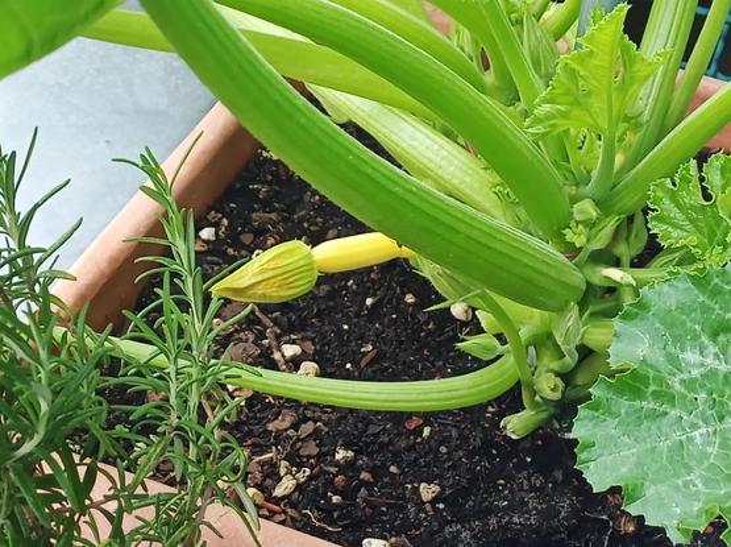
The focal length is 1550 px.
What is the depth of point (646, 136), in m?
0.985
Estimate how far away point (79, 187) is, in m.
1.300
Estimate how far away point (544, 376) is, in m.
0.979
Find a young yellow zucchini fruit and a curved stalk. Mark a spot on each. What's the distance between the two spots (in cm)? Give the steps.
Young yellow zucchini fruit: pixel (306, 266), depth ≈ 100.8 cm
Curved stalk: pixel (354, 389), depth ≈ 95.2 cm
Difference in the image plane ≈ 8.2 cm
Depth difference = 100.8 − 95.2 = 5.6 cm
Straight-line distance = √(difference in the image plane² + depth difference²) = √(8.2² + 5.6²) = 9.9 cm
